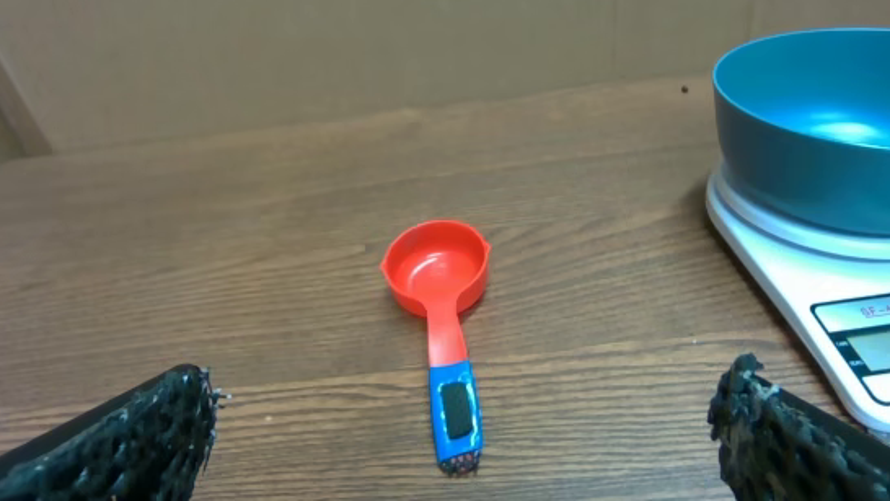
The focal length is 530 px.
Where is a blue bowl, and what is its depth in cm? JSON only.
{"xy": [854, 103], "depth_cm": 35.7}
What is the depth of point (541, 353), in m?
0.290
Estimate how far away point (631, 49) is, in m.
0.572
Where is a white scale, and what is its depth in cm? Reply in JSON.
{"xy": [881, 299], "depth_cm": 26.4}
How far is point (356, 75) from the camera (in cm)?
57.5
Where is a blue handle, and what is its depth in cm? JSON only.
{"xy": [453, 384], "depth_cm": 25.8}
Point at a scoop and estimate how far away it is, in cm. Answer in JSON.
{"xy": [434, 261], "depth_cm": 34.1}
